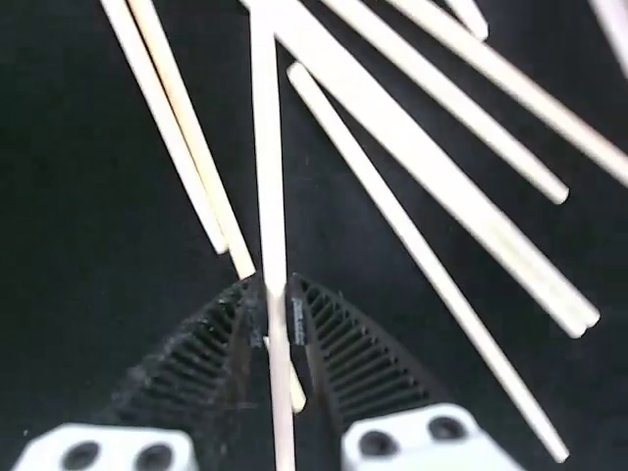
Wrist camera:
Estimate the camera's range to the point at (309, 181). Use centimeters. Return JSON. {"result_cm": 15.5}
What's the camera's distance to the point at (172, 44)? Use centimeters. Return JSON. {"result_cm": 13.8}
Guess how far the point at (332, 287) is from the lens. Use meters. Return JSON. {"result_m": 0.167}
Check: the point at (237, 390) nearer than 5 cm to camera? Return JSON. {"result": false}
